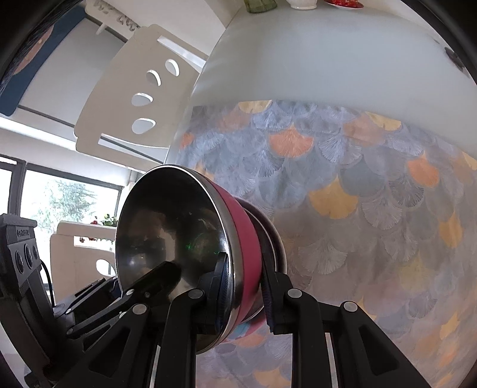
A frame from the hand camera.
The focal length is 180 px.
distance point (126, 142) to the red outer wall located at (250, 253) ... 37 cm
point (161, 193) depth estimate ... 14 cm
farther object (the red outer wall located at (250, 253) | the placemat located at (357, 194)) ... the placemat
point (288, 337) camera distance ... 19 cm
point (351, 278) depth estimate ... 18 cm
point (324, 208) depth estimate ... 20 cm
